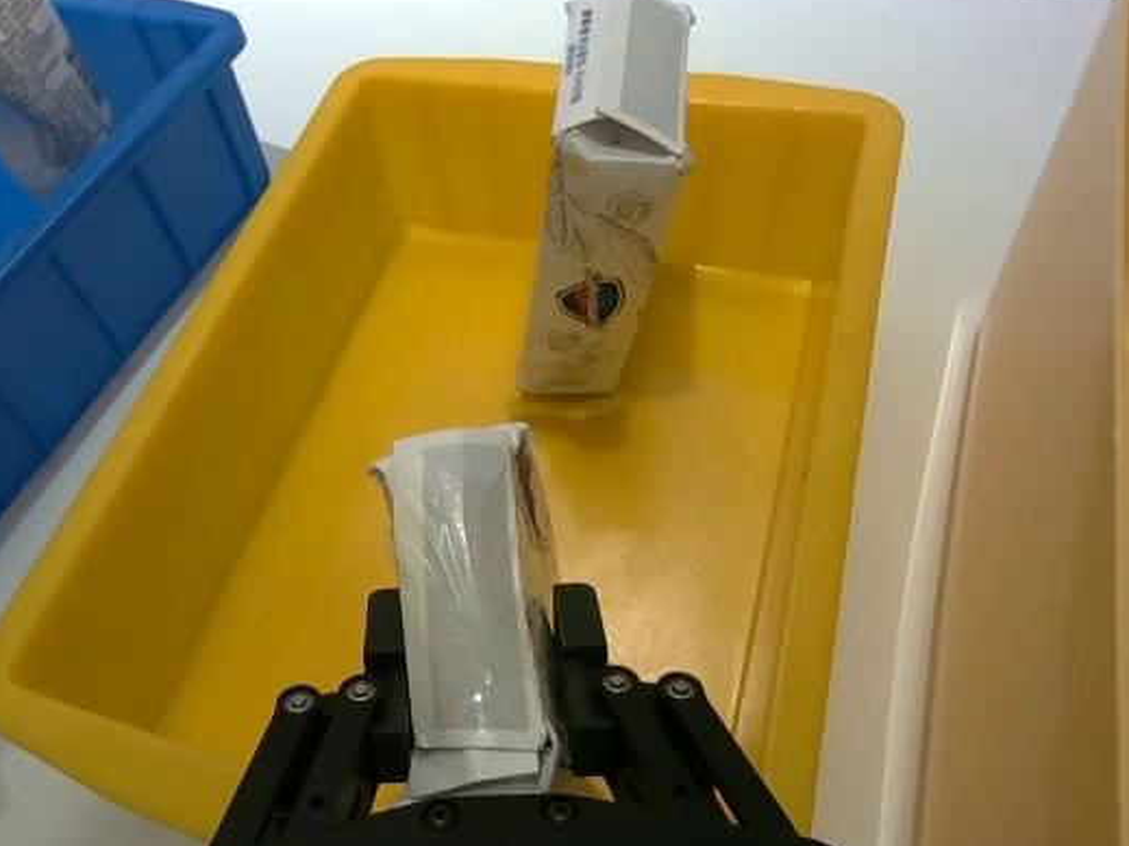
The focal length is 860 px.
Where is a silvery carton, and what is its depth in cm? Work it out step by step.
Position in the image: (623, 157)
Opposite edges: (549, 183), (674, 200)
Size in pixels = sqrt((674 - 549)**2 + (200 - 183)**2) = 126 px
True size ~ 2.7 cm
Distance from the camera = focal length * true size / size in pixels = 860 * 2.7 / 126 = 18.4 cm
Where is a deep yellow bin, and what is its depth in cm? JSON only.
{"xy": [212, 566], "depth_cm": 25.1}
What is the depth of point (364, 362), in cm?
29.1
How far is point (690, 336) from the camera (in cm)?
27.6
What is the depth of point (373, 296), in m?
0.298
